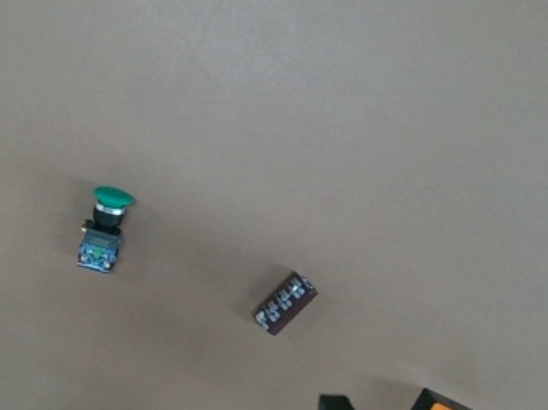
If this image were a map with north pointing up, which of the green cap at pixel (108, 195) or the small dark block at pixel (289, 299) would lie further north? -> the green cap
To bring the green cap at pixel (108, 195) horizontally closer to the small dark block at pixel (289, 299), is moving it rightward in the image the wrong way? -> no
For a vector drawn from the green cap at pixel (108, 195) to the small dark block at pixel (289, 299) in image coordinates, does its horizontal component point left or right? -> right
